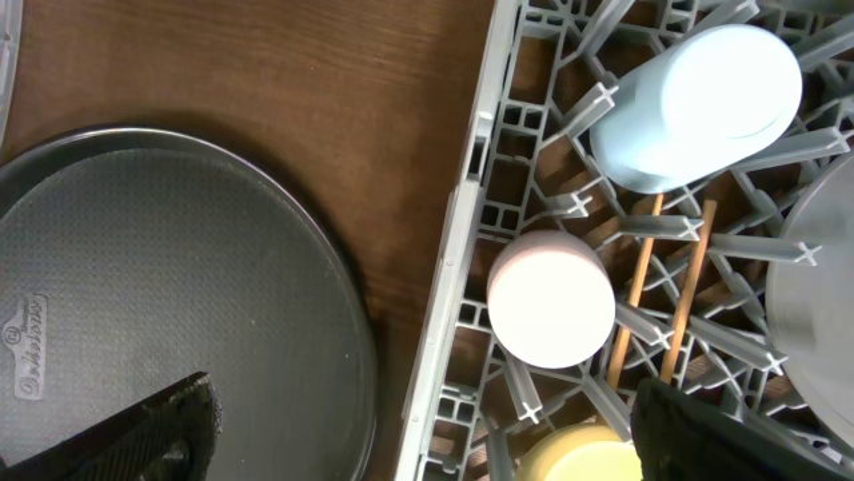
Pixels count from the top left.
The breadth of the light-blue cup at (694, 107) is about 2.4 inches.
As for the light-blue cup at (694, 107) and the pale grey-white plate at (825, 307), the farther away is the pale grey-white plate.
Along the camera's viewing axis, the pink cup at (550, 299) is 7.8 inches out.
The 3D distance between the pale grey-white plate at (825, 307) and the pink cup at (550, 299) comes to 6.1 inches.
